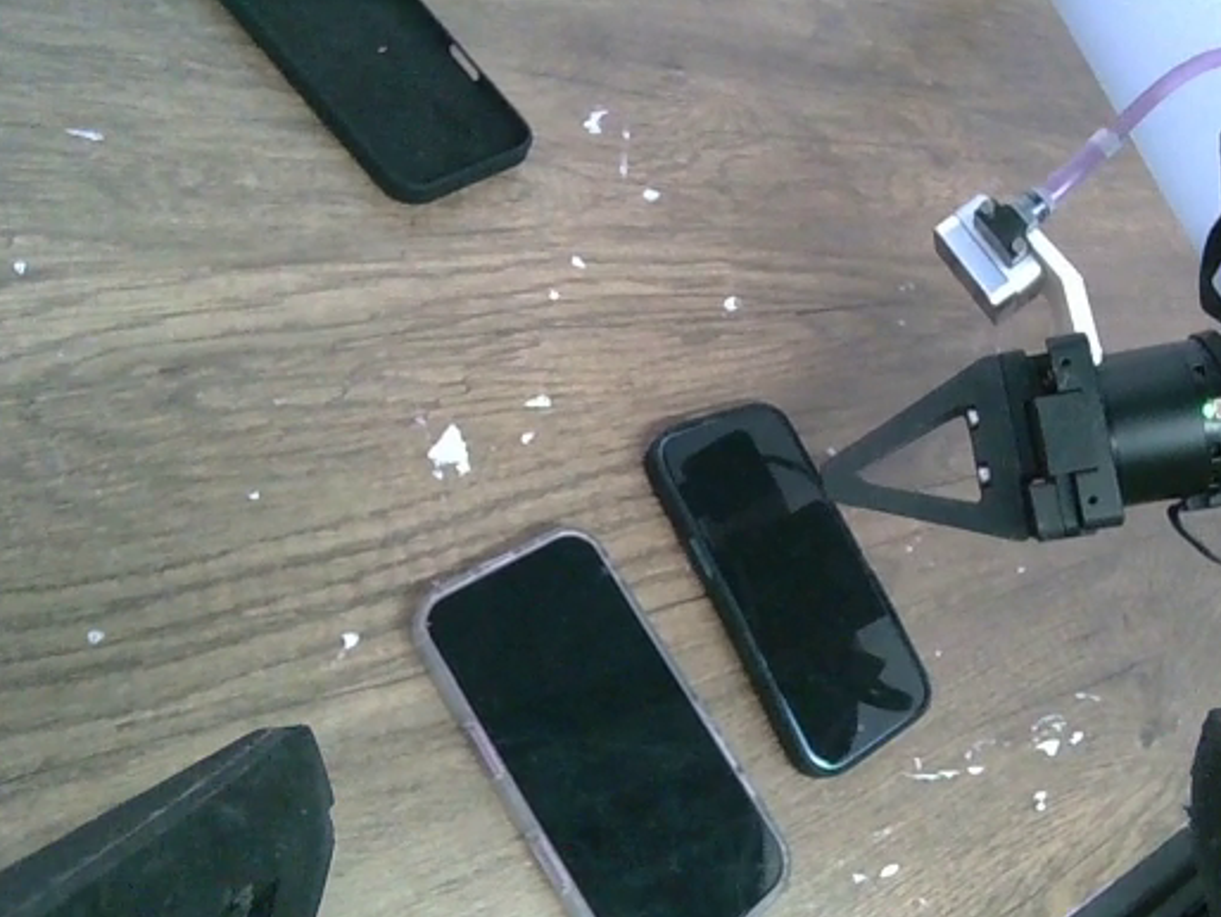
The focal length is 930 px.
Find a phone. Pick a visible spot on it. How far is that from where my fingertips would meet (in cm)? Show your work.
Where the fingertips would meet: pixel (758, 779), depth ≈ 9.5 cm
Phone: pixel (652, 835), depth ≈ 31.0 cm
Ahead = object depth - fingertip depth = 31.0 - 9.5 = 21.5 cm
Right of the fingertips ≈ -3.4 cm
Down from the fingertips ≈ 9.7 cm
Distance = √(ahead² + right² + down²) = √(21.5² + (-3.4)² + 9.7²) = 23.8 cm
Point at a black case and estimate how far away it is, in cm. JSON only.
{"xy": [359, 51], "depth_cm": 39.5}
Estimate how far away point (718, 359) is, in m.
0.428
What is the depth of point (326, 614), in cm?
29.8
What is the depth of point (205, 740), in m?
0.267
